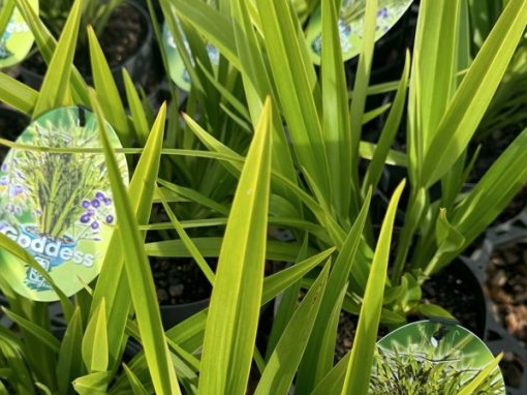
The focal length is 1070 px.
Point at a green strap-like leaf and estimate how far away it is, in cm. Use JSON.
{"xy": [157, 338], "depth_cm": 52.3}
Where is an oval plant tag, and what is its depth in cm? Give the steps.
Pixel: (56, 204)
Opposite edges: (41, 299), (70, 107)
Size in the image = sqrt((70 - 41)^2 + (299 - 107)^2) = 194 px
True size: about 12.3 cm
Distance from the camera = focal length * true size / size in the image = 1070 * 12.3 / 194 = 67.8 cm
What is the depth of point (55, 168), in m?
0.673
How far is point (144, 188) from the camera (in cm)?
61.9
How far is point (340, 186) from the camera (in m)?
0.730
